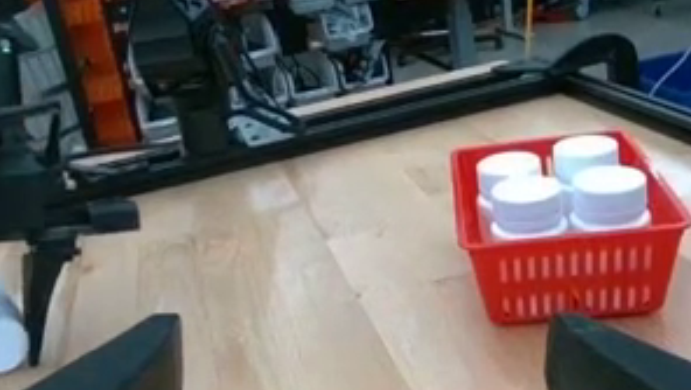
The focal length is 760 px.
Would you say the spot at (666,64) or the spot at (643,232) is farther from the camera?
The spot at (666,64), by depth.
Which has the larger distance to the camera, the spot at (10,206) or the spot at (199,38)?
The spot at (199,38) lies farther out.
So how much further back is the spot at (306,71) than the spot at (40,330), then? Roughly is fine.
Something like 199 cm.
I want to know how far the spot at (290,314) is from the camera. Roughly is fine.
Maybe 47 cm.
